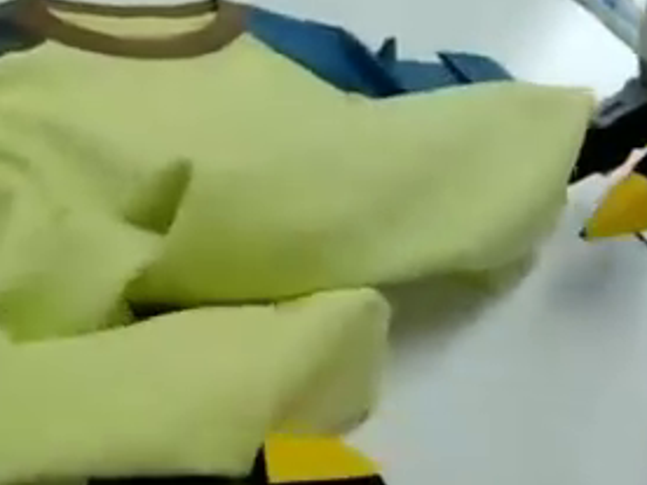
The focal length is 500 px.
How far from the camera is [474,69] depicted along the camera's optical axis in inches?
16.51

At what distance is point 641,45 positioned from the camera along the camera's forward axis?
0.848ft

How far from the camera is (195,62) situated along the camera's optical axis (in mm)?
247

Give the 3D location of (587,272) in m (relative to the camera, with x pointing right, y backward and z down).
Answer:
(0.179, -0.303, 0.023)

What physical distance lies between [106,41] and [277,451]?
8.65 inches

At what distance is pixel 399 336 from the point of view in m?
0.199

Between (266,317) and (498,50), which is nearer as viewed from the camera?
(266,317)

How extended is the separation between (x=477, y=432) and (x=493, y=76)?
349 mm

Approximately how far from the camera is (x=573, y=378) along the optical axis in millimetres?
233

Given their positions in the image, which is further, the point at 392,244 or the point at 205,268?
the point at 392,244

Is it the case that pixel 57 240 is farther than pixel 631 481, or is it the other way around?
pixel 631 481

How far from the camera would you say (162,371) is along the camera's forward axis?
11.1cm

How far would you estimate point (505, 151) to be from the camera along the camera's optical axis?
20.3cm

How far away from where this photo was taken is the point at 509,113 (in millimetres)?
210

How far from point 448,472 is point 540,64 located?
56.2 cm

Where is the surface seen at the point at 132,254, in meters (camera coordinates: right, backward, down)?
(-0.058, -0.145, 0.004)

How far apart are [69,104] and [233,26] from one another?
13.2cm

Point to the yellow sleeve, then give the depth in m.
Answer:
(472,169), 0.192 m
